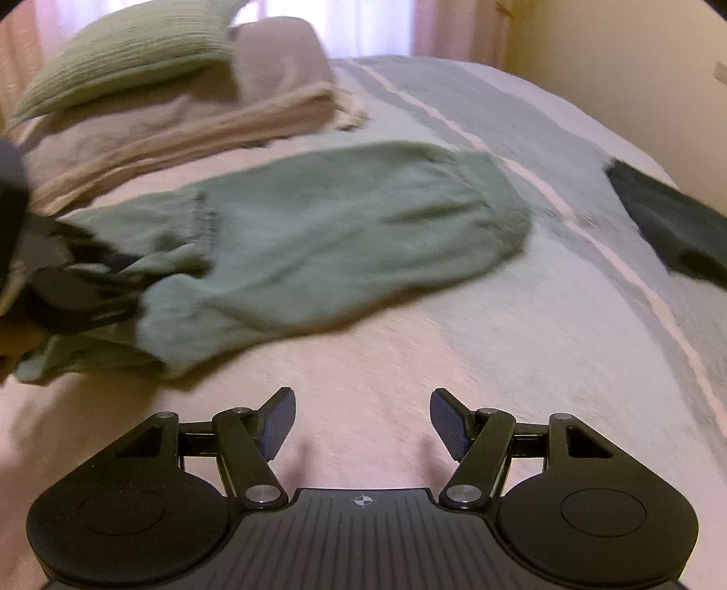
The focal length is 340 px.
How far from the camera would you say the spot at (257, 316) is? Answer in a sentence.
From where the picture was taken, the spot at (257, 316) is about 23.8 centimetres away.
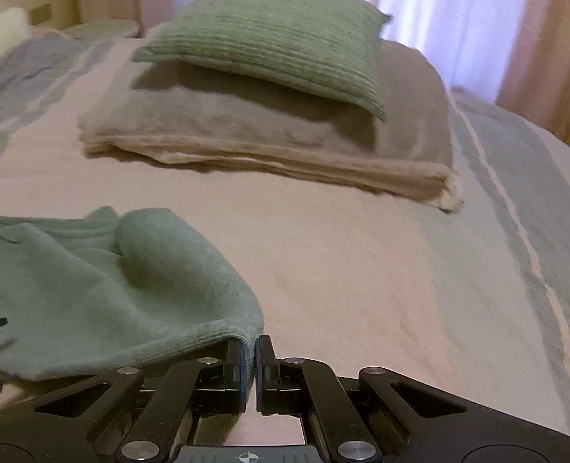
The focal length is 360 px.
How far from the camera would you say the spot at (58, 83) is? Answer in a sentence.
From where the picture was taken, the spot at (58, 83) is about 84.2 centimetres away.
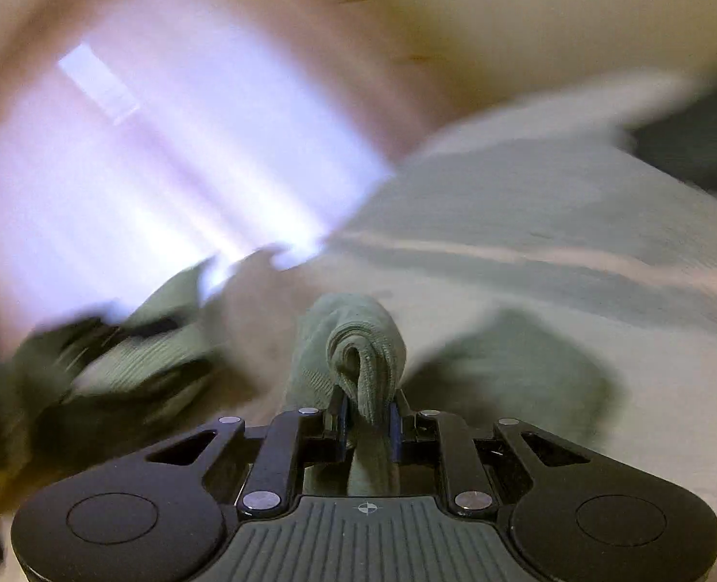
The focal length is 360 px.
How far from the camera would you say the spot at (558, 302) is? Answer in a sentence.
From where the picture was taken, the spot at (558, 302) is about 30.6 centimetres away.
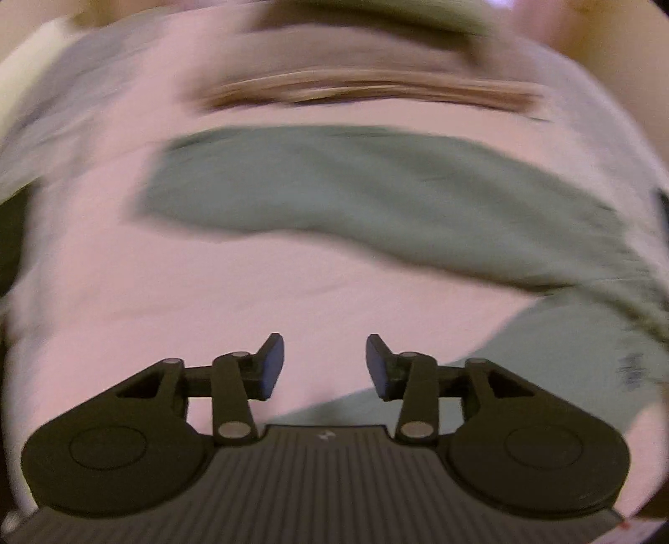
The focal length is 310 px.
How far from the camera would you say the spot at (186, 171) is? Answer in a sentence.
From where the picture was taken, the spot at (186, 171) is about 39.6 centimetres away.
